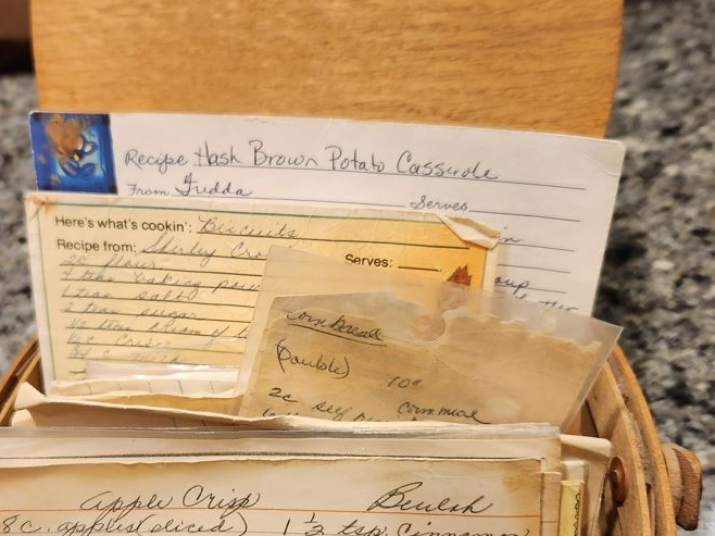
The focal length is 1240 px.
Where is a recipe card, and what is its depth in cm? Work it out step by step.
Location: (366, 173)
Endpoints: (32, 129), (610, 212)
Size in the image = sqrt((610 - 32)**2 + (212 - 129)**2) = 584 px
True size ~ 14.5 cm
Depth = focal length * true size / size in the image = 1240 * 14.5 / 584 = 30.8 cm
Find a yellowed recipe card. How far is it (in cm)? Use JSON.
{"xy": [298, 516], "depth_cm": 27.3}
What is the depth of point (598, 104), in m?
0.32
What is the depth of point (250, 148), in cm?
31.1
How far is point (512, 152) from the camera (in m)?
0.30
